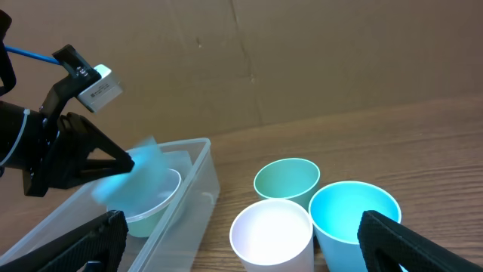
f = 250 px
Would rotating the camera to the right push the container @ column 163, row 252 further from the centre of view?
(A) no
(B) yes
B
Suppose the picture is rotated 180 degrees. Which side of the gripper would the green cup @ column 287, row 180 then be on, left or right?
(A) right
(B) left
B
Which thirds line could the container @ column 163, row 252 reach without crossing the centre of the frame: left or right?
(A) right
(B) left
B
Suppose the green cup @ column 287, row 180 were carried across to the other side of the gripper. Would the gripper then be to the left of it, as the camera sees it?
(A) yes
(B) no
B
